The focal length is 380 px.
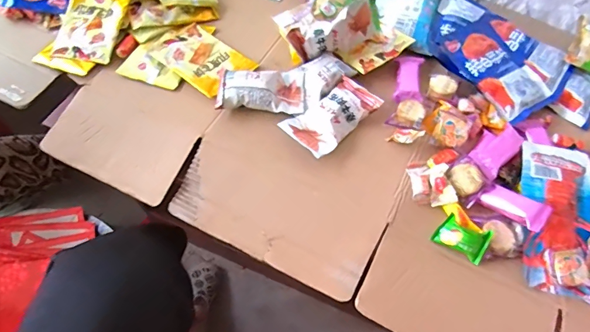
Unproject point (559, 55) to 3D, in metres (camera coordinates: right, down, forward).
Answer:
(0.436, -0.183, 0.629)

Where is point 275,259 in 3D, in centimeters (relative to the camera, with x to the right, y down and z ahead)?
(-2.5, 12.0, 49.0)

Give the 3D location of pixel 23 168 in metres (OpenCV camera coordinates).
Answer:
(-0.582, 0.006, 0.820)

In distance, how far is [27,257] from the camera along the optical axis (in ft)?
2.66

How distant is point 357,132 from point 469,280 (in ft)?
0.80

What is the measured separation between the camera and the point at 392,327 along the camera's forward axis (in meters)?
0.45

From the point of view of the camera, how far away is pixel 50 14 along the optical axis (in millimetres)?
669

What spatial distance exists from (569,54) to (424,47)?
0.788ft

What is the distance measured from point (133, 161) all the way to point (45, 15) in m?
0.35

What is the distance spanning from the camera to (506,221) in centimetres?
50.5

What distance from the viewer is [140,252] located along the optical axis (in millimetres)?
466

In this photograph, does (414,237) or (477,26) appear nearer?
(414,237)

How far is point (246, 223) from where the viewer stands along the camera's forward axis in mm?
508

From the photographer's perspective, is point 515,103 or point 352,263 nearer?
point 352,263

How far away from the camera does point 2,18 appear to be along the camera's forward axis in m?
0.68

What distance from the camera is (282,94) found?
22.50 inches

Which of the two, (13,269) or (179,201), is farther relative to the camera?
(13,269)

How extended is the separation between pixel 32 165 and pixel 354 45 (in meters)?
0.73

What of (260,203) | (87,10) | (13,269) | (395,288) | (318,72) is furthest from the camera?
(13,269)

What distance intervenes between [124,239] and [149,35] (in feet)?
1.18

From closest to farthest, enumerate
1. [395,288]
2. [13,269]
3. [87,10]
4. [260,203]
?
[395,288] → [260,203] → [87,10] → [13,269]

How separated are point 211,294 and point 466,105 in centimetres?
65.6

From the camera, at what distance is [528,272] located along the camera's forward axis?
1.543 ft
